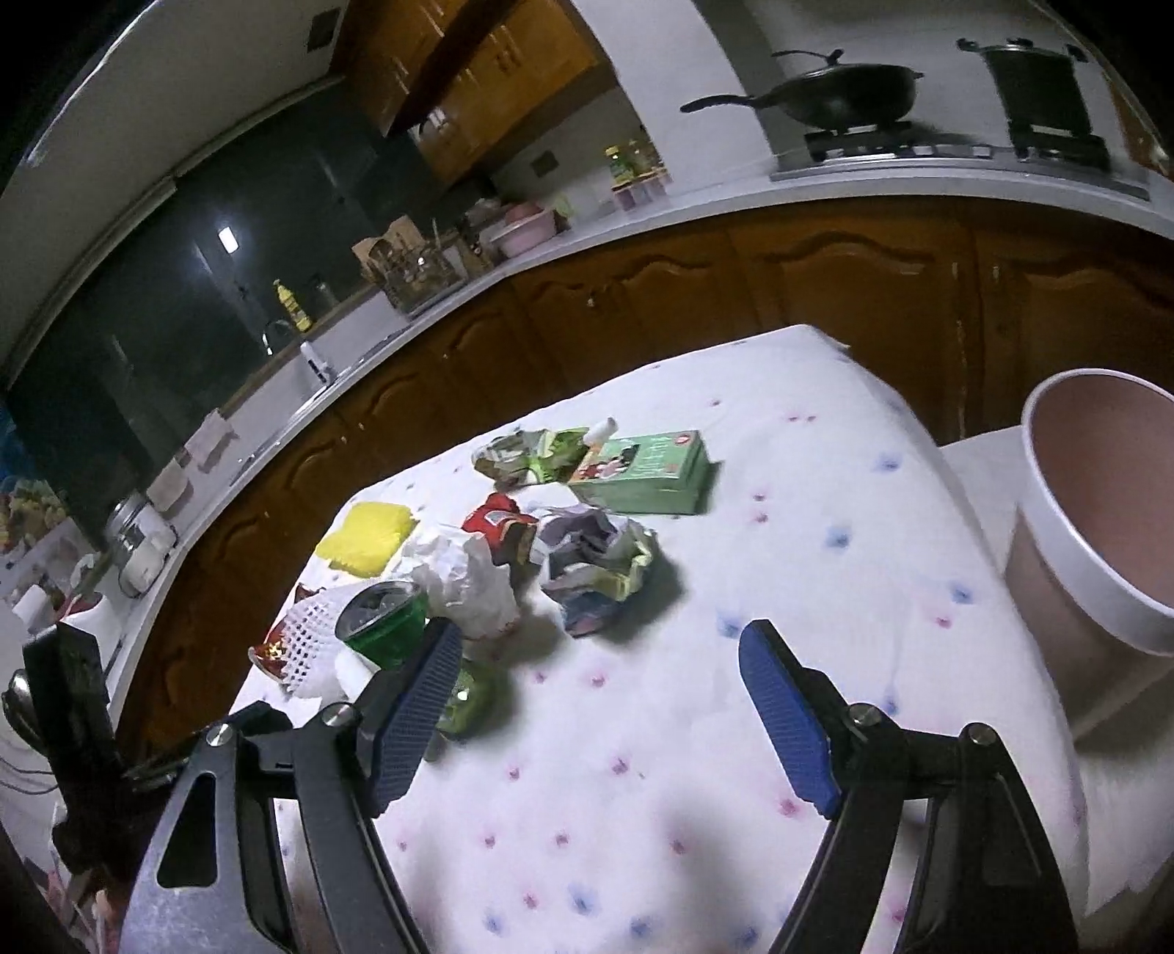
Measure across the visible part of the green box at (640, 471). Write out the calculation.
Real size ≈ 9.3 cm
Edge pixels: (575, 471), (709, 471)
Size in the image = 709 - 575 = 134 px
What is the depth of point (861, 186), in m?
0.45
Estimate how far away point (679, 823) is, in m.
0.15
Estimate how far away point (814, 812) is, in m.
0.13
